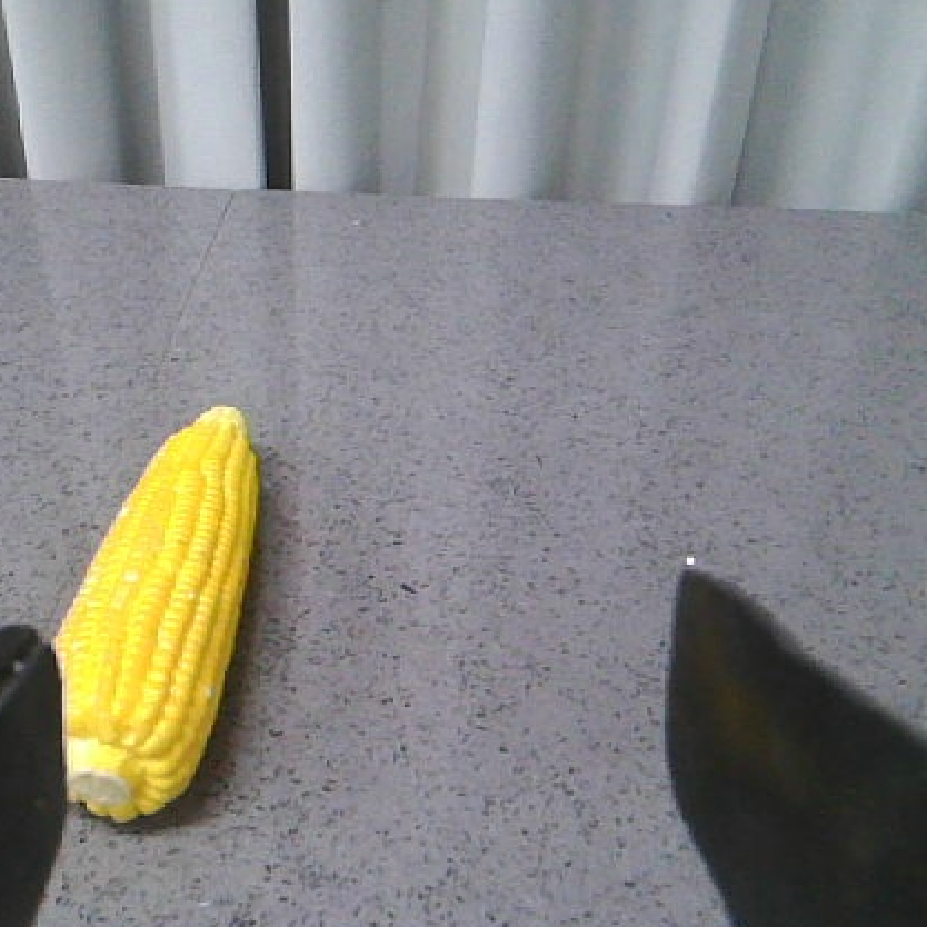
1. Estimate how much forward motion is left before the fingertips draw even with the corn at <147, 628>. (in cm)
17.2cm
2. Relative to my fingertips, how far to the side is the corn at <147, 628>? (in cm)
6.2cm to the left
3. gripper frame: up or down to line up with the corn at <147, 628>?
down
